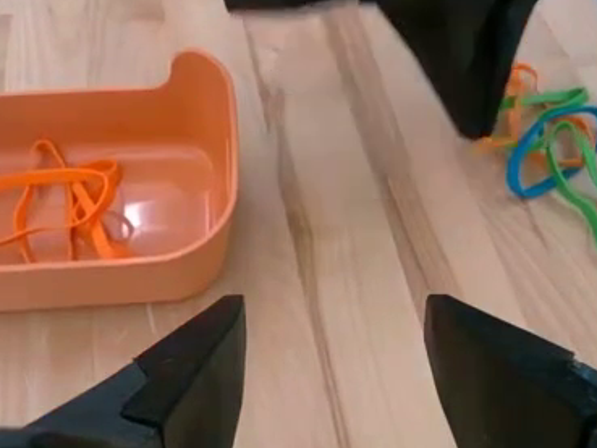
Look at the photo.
[request] Who's farther from the camera here, the spot at x=374, y=371 or the spot at x=83, y=269? Answer in a sentence.
[reply] As for the spot at x=374, y=371 and the spot at x=83, y=269, the farther away is the spot at x=374, y=371.
[request] Camera-to-spot at x=164, y=107 range? Roughly is fine. Answer in a sentence.
[reply] From the lens, the spot at x=164, y=107 is about 246 millimetres away.
[request] How far away from the viewer does the spot at x=178, y=152 sit? Roughly is fine. Answer in a sentence.
[reply] Measured from the camera, the spot at x=178, y=152 is 261 millimetres away.
[request] Given the spot at x=141, y=47 and the spot at x=89, y=156, return the one closer to the camera. Answer in a sentence.
[reply] Out of the spot at x=141, y=47 and the spot at x=89, y=156, closest to the camera is the spot at x=89, y=156.
[request] I'd like the distance from the camera to the spot at x=332, y=63. Roughly is fine. Answer in a sentence.
[reply] The camera is separated from the spot at x=332, y=63 by 306 millimetres.
